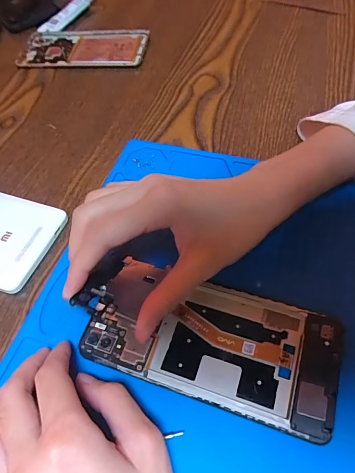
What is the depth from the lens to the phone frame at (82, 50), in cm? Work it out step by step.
Opposite edges: (24, 49), (146, 48)
Physical size across the view ≈ 14.9 cm
Size in pixels = √((146 − 24)² + (49 − 48)²) = 122 px
Focal length ≈ 350 px
Distance from the camera = focal length × physical size ÷ size in pixels = 350 × 14.9 ÷ 122 = 42.7 cm
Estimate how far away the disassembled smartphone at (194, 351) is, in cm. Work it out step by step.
Opposite edges: (78, 303), (338, 379)
Physical size across the view ≈ 16.5 cm
Size in pixels = √((338 − 78)² + (379 − 303)²) = 271 px
Distance from the camera = focal length × physical size ÷ size in pixels = 350 × 16.5 ÷ 271 = 21.3 cm
